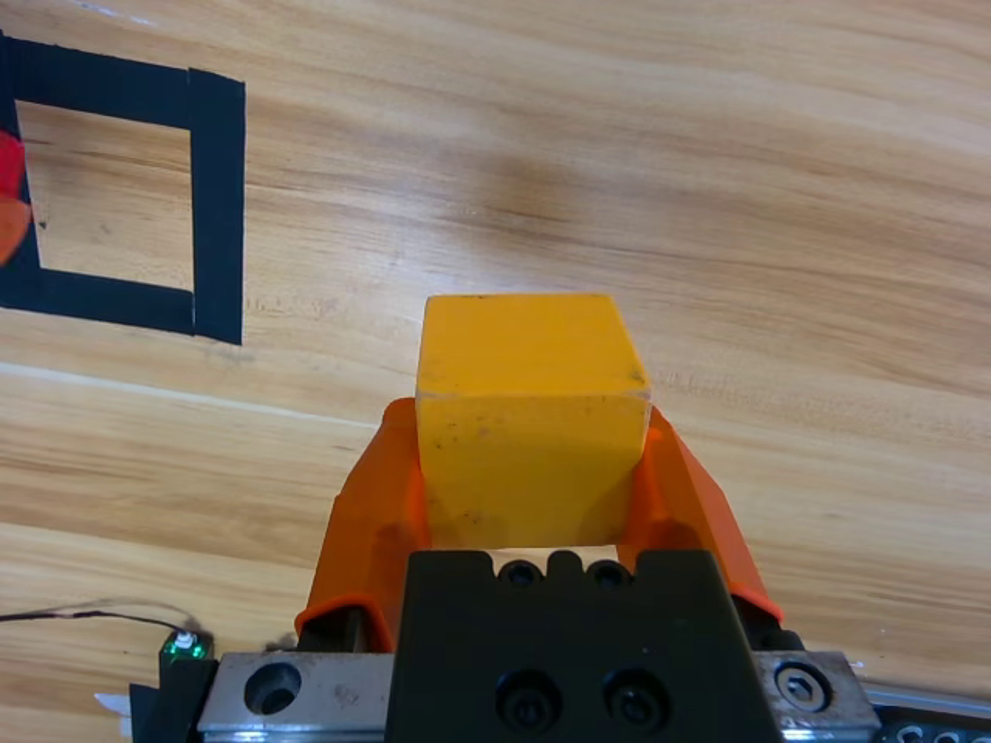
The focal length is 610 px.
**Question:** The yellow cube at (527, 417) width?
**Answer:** 1.6 in

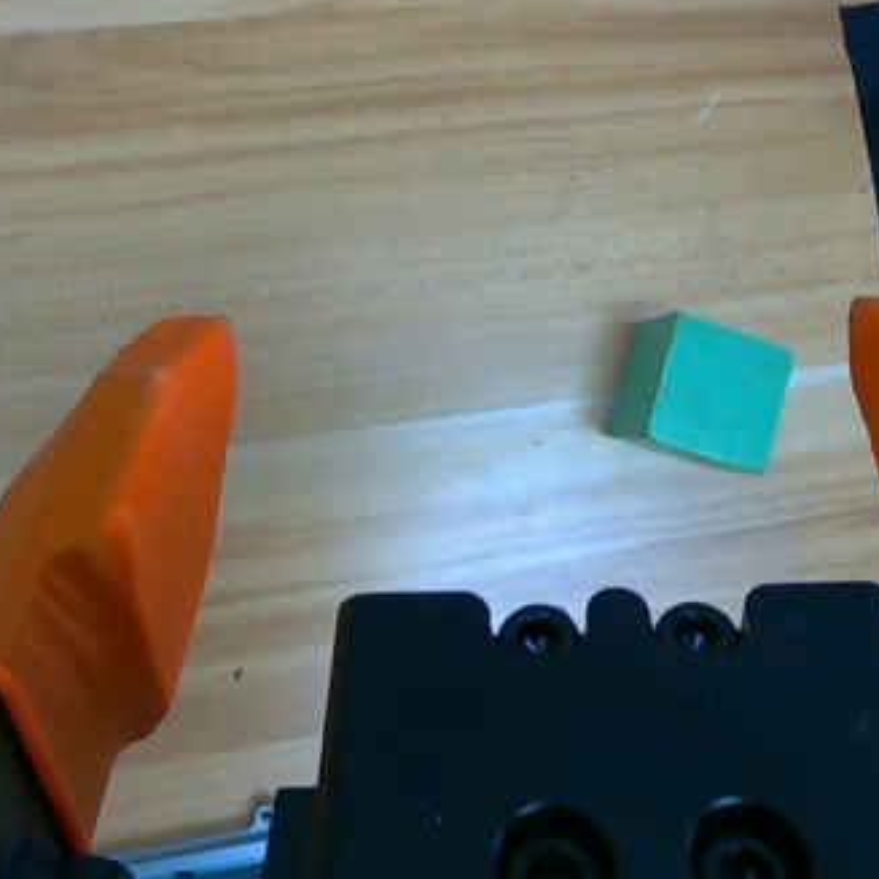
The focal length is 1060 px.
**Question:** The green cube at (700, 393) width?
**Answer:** 1.6 in

